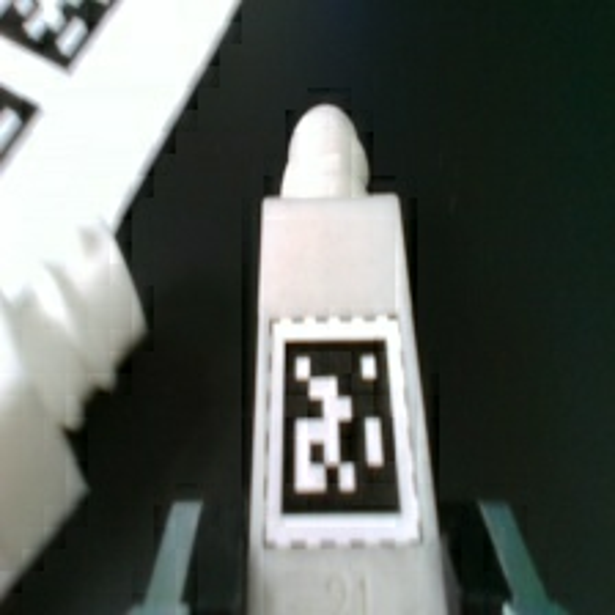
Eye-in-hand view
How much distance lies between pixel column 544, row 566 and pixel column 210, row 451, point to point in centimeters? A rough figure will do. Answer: 9
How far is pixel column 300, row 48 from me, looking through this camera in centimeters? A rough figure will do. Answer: 18
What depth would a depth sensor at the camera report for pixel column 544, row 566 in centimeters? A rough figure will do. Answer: 11
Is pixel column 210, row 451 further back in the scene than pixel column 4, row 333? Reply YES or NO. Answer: YES.
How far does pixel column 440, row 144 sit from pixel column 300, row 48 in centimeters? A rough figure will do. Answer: 6
